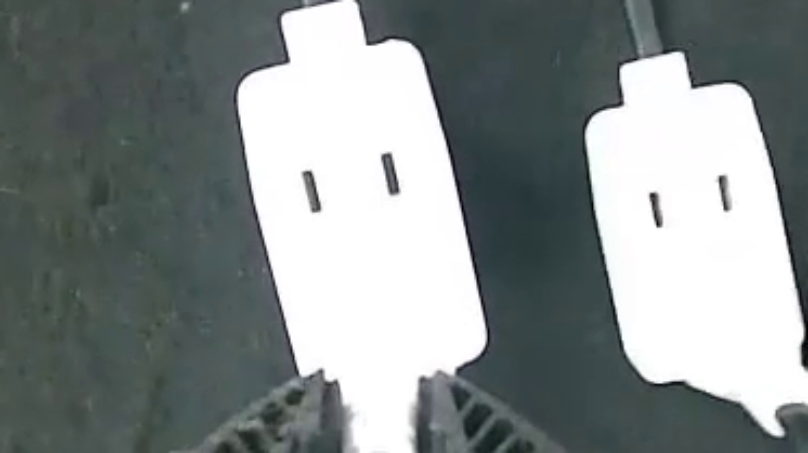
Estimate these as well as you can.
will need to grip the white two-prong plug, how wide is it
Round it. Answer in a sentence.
It measures about 1 inch.

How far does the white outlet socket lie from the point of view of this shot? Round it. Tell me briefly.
About 6 inches.

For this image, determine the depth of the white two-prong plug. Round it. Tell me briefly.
5 inches or so.

